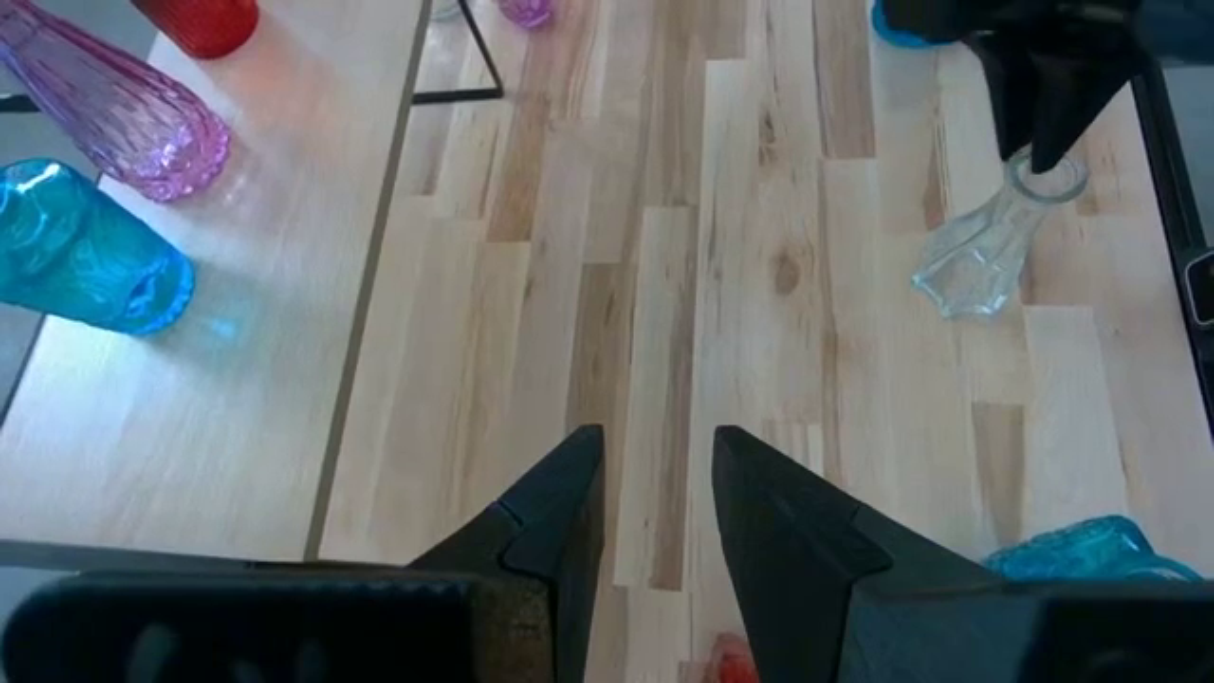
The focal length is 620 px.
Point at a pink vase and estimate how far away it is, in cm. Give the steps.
Position in the image: (141, 124)
Opposite edges: (76, 145), (127, 54)
Span in pixels = √((127 − 76)² + (145 − 54)²) = 104 px
Real span ≈ 5.7 cm
Depth = focal length × real span ÷ span in pixels = 620 × 5.7 ÷ 104 = 34.0 cm
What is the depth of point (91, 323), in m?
0.318
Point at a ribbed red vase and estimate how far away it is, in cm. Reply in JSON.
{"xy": [209, 27], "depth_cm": 39.0}
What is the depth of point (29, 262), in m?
0.273
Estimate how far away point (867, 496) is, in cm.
39.2
